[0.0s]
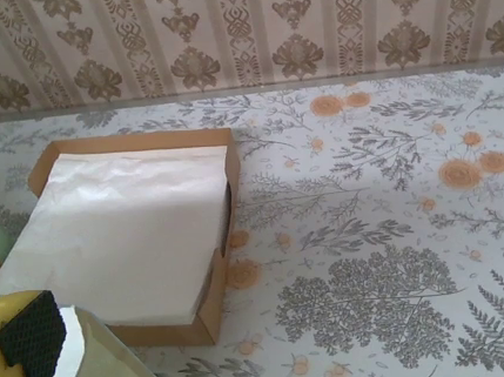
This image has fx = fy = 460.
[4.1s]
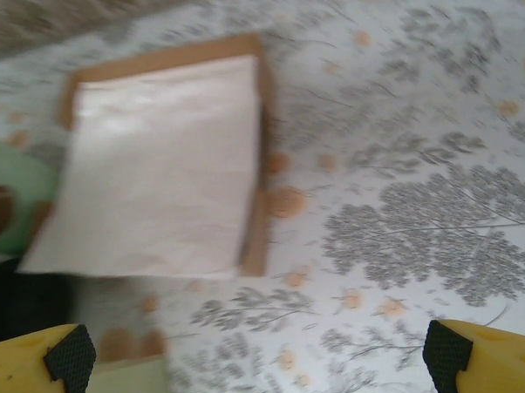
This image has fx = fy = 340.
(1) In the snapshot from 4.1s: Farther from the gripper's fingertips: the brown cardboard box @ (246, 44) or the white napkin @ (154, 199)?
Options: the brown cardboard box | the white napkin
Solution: the brown cardboard box
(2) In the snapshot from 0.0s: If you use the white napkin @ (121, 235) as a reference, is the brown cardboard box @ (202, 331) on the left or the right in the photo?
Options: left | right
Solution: right
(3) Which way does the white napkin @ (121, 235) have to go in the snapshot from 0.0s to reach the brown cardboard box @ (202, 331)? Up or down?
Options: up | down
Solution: down
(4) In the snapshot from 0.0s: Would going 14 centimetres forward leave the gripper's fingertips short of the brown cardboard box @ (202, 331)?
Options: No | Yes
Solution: Yes
